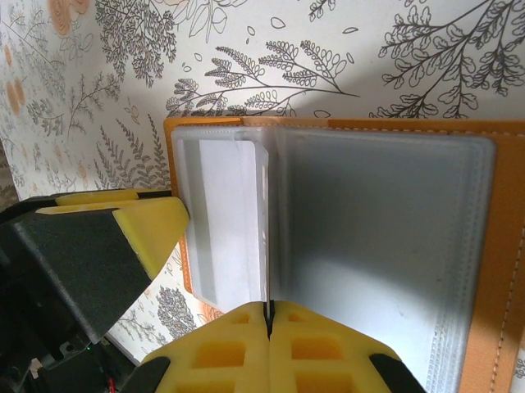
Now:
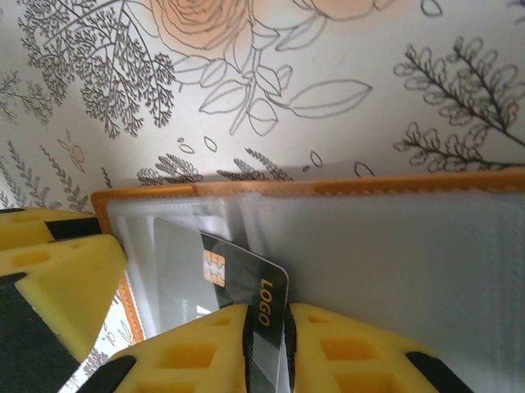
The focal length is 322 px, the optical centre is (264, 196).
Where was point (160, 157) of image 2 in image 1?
[175, 84]
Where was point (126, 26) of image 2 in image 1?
[148, 5]
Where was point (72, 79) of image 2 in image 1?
[127, 58]
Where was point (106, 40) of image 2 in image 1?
[139, 20]
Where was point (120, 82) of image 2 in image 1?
[149, 44]
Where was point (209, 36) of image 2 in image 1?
out of view
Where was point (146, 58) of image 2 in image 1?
[159, 19]
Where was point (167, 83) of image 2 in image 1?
[171, 28]
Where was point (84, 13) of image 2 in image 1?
[128, 10]
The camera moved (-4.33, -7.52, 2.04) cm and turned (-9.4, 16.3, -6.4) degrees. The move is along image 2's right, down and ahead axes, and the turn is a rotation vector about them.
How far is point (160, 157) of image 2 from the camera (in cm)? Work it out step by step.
Same point in image 1: (175, 84)
Lens distortion: small
Corrected for the turn = (175, 84) rotated by (9.4, -16.3, 6.4) degrees = (72, -18)
Parallax in y = -18 - 157 = -175 px
Pixels from centre = -18 - 196 = -214 px
Depth = (focal length × move down - pixels from centre × move ahead) / parallax = (322 × (-7.52) - (-214) × 2.04) / (-175) = (-2421.44 - (-436.56)) / (-175) = -1984.88 / (-175) = 11.3 cm
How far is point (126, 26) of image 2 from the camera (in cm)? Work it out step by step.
Same point in image 1: (148, 5)
Lens distortion: small
Corrected for the turn = (148, 5) rotated by (9.4, -16.3, 6.4) degrees = (37, -140)
Parallax in y = -140 - 26 = -166 px
Pixels from centre = -140 - 196 = -336 px
Depth = (focal length × move down - pixels from centre × move ahead) / parallax = (322 × (-7.52) - (-336) × 2.04) / (-166) = (-2421.44 - (-685.44)) / (-166) = -1736 / (-166) = 10.5 cm
